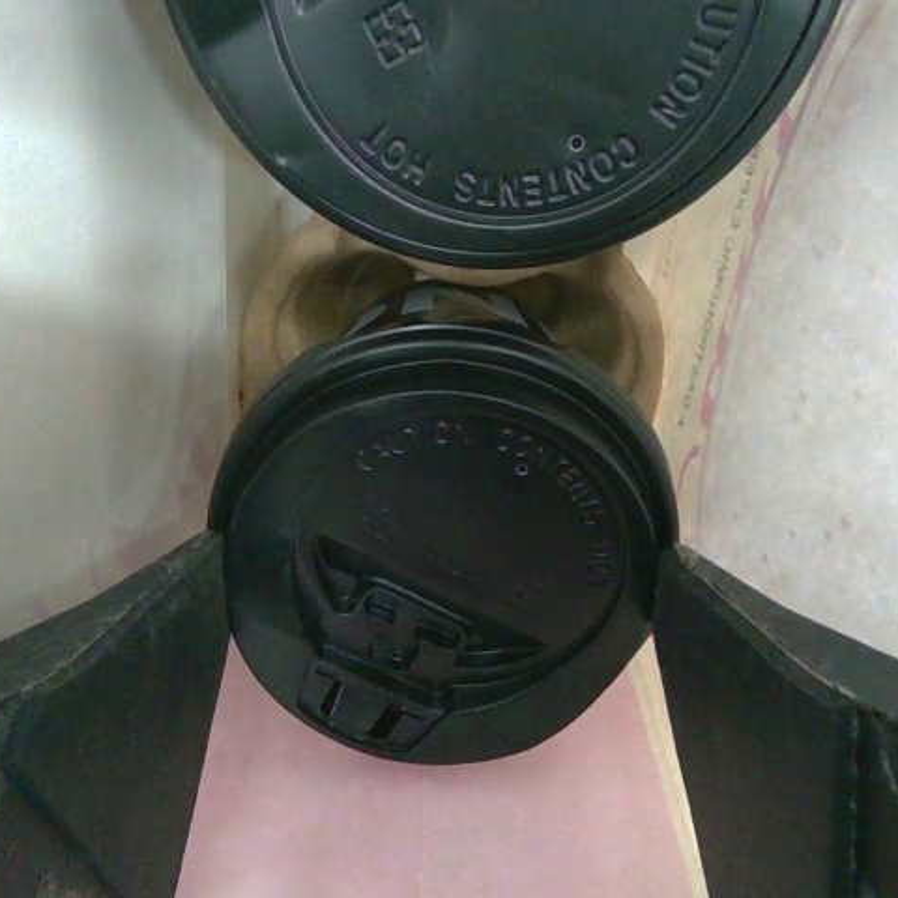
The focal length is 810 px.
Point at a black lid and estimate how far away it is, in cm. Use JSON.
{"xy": [442, 513], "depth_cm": 13.9}
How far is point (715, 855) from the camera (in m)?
0.112
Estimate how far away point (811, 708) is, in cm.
8.2
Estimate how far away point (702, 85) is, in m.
0.109
